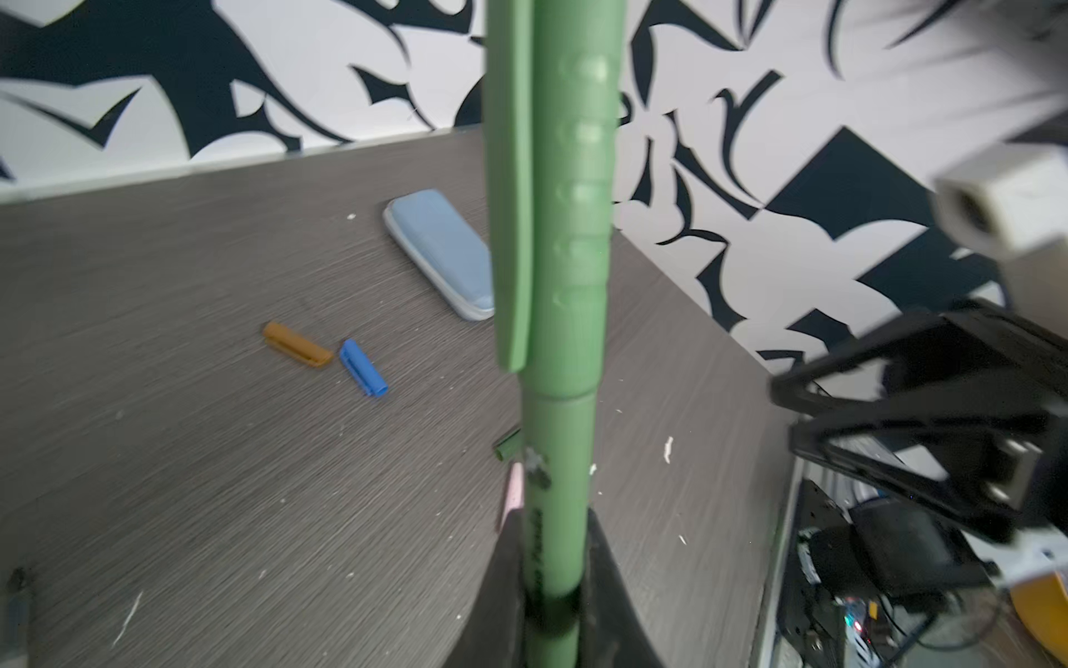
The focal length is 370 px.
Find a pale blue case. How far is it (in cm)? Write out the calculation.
Location: (440, 255)
Endpoints: (423, 274), (474, 230)
Apparent size = √((474 - 423)² + (274 - 230)²) = 67 px
Physical size ≈ 8.1 cm
Distance = focal length · physical size / apparent size = 370 · 8.1 / 67 = 44.7 cm
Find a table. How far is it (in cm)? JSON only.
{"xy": [231, 491], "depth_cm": 26.1}
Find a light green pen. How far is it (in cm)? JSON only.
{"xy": [558, 462], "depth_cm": 5.5}
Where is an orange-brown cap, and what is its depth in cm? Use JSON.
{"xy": [298, 349], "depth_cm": 32.5}
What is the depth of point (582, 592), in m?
0.06
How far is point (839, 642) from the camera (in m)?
0.38
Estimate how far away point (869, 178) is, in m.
0.50
